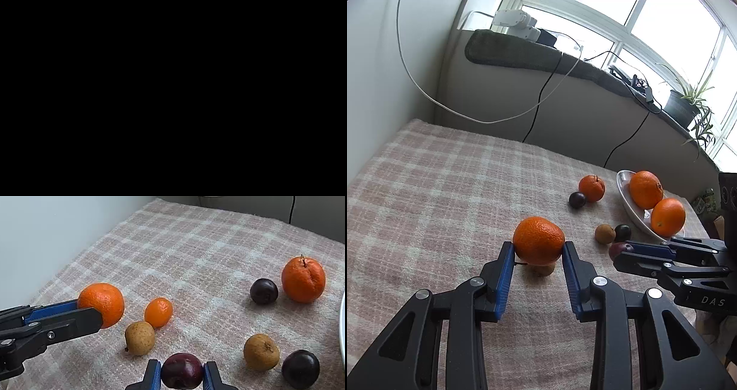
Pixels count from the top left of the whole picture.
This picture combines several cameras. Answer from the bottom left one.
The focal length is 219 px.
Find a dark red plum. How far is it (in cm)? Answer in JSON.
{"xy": [182, 376], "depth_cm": 11.1}
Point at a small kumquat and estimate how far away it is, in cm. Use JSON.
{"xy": [158, 312], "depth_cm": 19.5}
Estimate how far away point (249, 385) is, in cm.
14.8
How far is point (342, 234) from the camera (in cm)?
29.3
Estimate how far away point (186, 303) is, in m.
0.213
